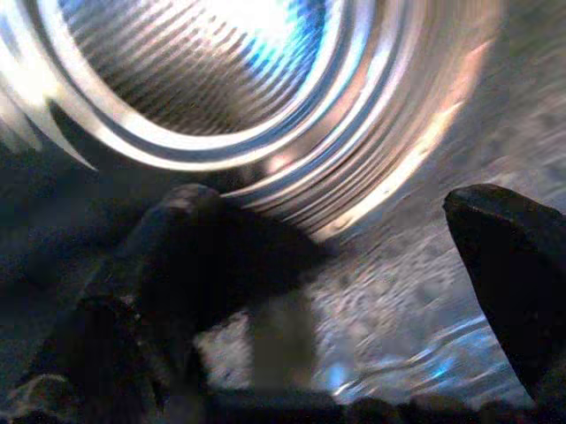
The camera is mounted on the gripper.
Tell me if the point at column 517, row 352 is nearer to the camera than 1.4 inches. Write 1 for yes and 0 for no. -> 0
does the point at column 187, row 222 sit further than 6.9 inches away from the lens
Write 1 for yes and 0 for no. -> 0
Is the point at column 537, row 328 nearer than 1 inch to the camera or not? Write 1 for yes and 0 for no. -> 0
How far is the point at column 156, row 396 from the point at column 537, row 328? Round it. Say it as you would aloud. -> three inches
